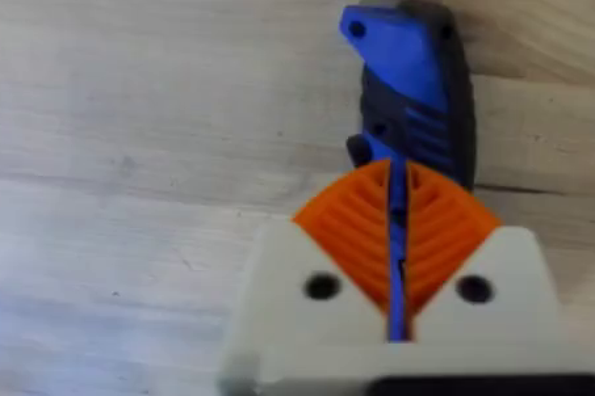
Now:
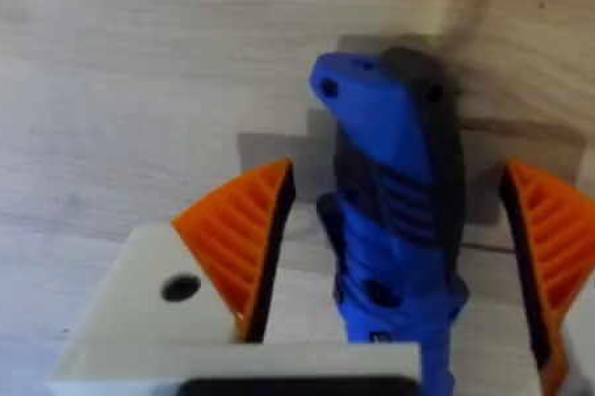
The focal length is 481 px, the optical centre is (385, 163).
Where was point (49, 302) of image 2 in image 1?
[100, 263]
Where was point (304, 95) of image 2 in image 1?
[330, 49]
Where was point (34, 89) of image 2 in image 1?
[95, 57]
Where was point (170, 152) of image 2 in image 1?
[212, 110]
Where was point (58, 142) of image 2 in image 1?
[114, 105]
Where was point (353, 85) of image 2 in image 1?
[379, 25]
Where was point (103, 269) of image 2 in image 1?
[150, 227]
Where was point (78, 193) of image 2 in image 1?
[130, 153]
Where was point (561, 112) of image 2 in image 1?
[556, 52]
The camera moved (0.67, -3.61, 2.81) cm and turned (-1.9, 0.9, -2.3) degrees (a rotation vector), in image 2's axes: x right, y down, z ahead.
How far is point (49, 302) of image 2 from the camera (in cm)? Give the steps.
Same point in image 1: (100, 263)
Lens distortion: small
Without the rotation = (100, 263) rotated by (1.9, -0.9, 2.3) degrees = (88, 236)
Disparity in y = 236 - 302 = -66 px
Pixels from centre = 236 - 163 = 73 px
Depth = (focal length × move down - pixels from centre × move ahead) / disparity = (481 × (-3.61) - 73 × 2.81) / (-66) = (-1736.41 - 205.13) / (-66) = -1941.54 / (-66) = 29.4 cm
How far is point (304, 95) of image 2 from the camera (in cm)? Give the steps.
Same point in image 1: (330, 49)
Lens distortion: small
Without the rotation = (330, 49) rotated by (1.9, -0.9, 2.3) degrees = (327, 29)
Disparity in y = 29 - 95 = -66 px
Pixels from centre = 29 - 163 = -134 px
Depth = (focal length × move down - pixels from centre × move ahead) / disparity = (481 × (-3.61) - (-134) × 2.81) / (-66) = (-1736.41 - (-376.54)) / (-66) = -1359.87 / (-66) = 20.6 cm
